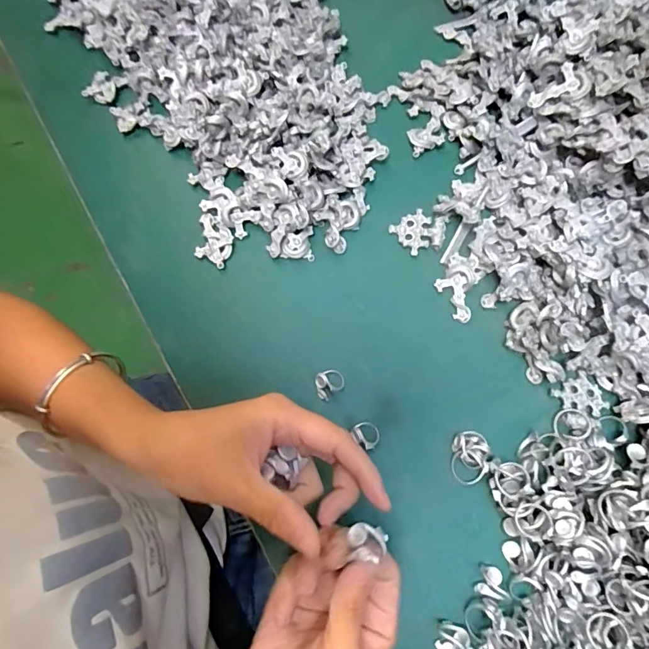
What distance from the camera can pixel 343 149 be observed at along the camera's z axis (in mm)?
409

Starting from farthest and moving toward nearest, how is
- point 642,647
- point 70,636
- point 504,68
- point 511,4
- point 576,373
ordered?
point 511,4 > point 504,68 > point 576,373 > point 642,647 > point 70,636

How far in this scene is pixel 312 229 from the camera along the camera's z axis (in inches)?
15.22

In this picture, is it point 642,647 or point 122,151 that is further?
point 122,151

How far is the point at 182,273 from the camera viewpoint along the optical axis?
39.2cm

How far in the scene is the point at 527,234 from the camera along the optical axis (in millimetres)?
366

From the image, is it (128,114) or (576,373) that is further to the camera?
(128,114)

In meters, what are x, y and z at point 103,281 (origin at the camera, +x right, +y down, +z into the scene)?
(-0.565, -0.110, 1.189)

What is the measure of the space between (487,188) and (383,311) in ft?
0.444

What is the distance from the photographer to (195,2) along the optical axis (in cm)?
40.5

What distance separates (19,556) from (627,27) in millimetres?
535

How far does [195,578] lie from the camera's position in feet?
1.233

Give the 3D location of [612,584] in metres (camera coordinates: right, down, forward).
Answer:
(0.186, 0.168, 0.300)

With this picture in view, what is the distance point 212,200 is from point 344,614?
0.317 metres

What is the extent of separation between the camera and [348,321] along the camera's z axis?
379mm

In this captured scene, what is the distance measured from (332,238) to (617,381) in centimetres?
23.8

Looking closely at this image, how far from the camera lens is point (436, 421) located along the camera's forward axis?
0.350 metres

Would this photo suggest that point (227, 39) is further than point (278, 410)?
Yes

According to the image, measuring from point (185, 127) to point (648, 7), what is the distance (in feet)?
1.262

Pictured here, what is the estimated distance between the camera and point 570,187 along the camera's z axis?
0.370 m

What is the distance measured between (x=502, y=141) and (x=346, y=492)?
30.7 centimetres

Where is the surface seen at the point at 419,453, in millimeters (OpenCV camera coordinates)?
(70, 95, 342)

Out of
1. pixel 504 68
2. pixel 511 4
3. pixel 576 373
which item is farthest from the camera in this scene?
pixel 511 4
